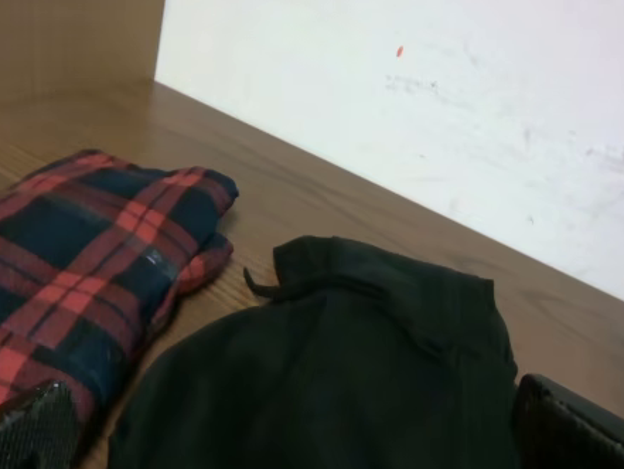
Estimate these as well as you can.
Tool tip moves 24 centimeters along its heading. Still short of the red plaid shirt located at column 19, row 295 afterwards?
No.

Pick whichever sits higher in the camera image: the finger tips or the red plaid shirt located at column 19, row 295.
The red plaid shirt located at column 19, row 295 is higher in the camera image.

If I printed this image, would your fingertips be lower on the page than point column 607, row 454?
No.

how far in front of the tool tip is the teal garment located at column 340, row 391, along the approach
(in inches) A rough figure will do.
Close to 5 inches.

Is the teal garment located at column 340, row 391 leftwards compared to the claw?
No.

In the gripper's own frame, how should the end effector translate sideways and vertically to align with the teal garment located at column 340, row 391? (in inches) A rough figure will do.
It's 1 inch right and 4 inches down.

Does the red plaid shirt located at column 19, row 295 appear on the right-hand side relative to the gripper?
No.

